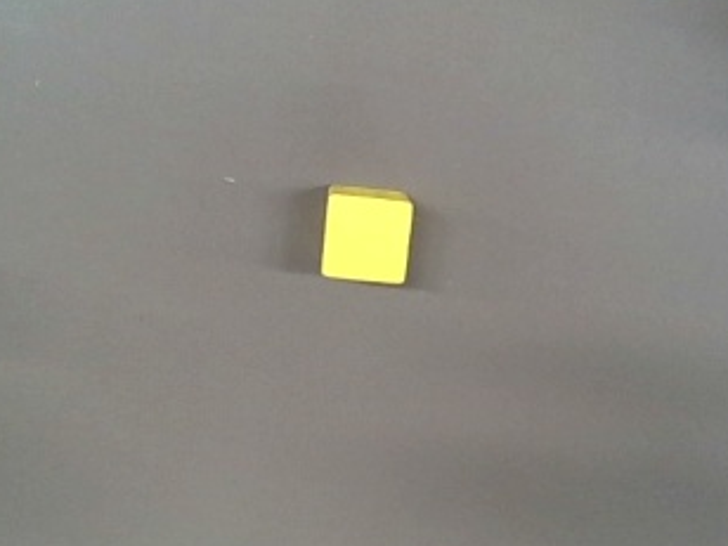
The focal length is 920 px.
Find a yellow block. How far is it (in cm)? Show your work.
Position in the image: (365, 247)
Edges: (363, 279), (371, 190)
Size in pixels = sqrt((371 - 363)^2 + (279 - 190)^2) = 89 px
Actual size: about 5.3 cm
Distance from the camera = focal length * actual size / size in pixels = 920 * 5.3 / 89 = 54.8 cm
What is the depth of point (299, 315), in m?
0.593
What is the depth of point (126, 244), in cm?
58.1
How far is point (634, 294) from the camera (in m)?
0.595
